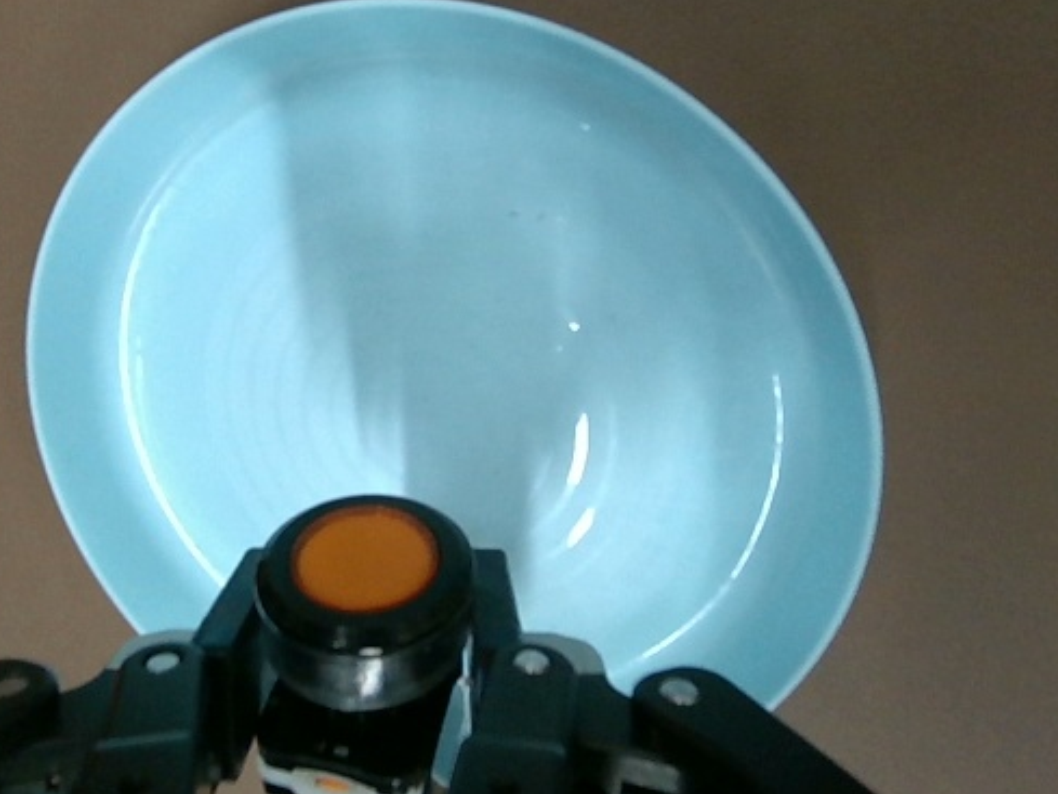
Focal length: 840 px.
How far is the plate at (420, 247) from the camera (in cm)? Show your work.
Physical span ≈ 17.6 cm
Edge pixels: (32, 281), (874, 386)
Span in pixels = √((874 - 32)² + (386 - 281)²) = 849 px
Distance = focal length × physical span / span in pixels = 840 × 17.6 / 849 = 17.4 cm
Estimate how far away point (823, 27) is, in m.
0.15
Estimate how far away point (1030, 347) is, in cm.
15.6
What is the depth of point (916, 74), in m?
0.15
